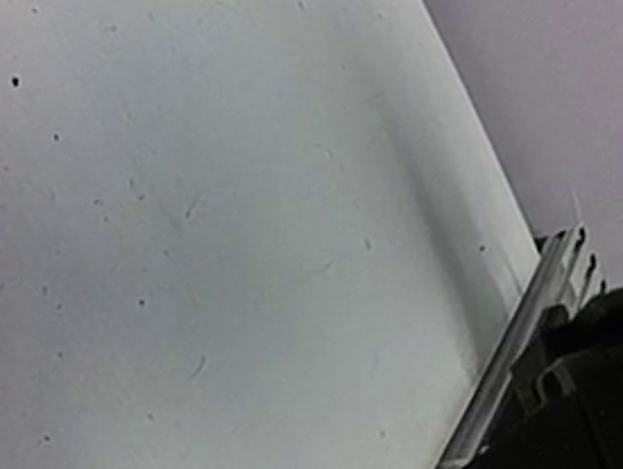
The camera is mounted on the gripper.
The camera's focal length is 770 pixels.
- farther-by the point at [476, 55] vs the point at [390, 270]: 0.16 meters
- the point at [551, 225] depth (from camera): 0.65 meters
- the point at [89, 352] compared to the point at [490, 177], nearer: the point at [89, 352]
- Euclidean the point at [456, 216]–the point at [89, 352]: 0.32 meters
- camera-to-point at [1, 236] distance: 0.26 meters
